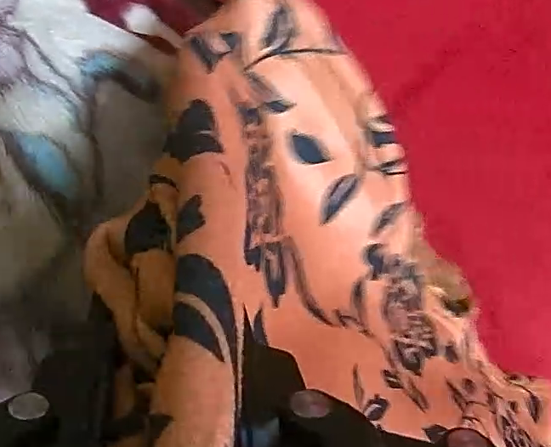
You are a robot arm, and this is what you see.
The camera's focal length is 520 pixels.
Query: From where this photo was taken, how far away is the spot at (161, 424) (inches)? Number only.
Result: 3.1
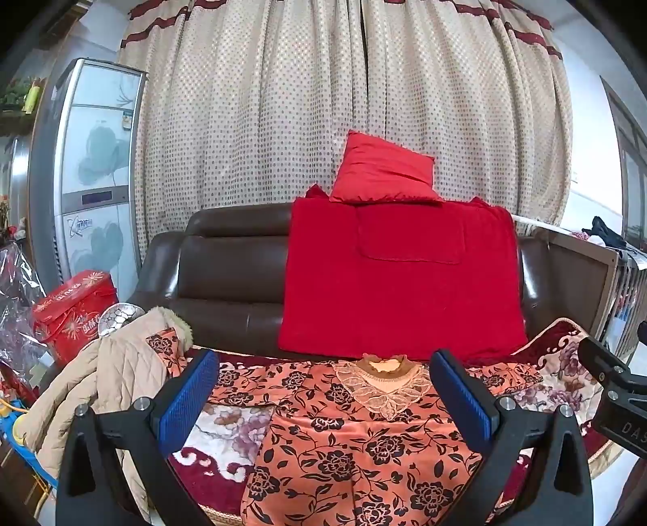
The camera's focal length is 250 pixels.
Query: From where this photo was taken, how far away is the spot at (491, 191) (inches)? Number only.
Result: 34.9
